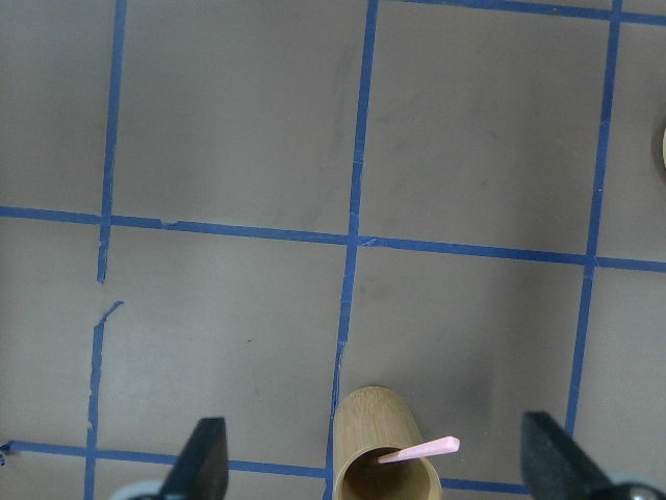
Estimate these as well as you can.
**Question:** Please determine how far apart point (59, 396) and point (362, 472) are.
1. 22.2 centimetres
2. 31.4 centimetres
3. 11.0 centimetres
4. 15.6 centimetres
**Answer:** 2

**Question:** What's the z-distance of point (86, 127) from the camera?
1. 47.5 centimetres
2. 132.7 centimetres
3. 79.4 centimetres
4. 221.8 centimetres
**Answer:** 1

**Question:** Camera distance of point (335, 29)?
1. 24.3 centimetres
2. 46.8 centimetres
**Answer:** 2

